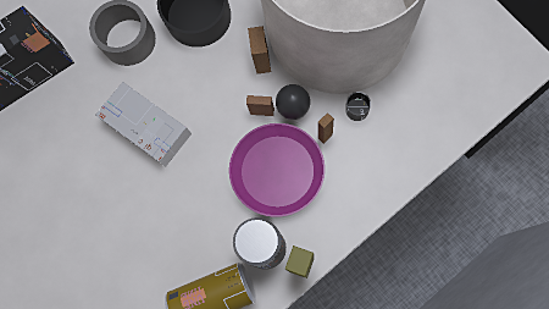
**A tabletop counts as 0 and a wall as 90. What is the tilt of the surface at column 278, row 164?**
approximately 0°

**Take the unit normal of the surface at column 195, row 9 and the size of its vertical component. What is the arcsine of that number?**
approximately 90°

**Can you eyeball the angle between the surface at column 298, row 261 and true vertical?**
approximately 90°

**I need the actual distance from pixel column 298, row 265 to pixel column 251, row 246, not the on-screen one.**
approximately 3 in

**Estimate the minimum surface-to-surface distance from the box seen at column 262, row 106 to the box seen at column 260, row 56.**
approximately 2 in

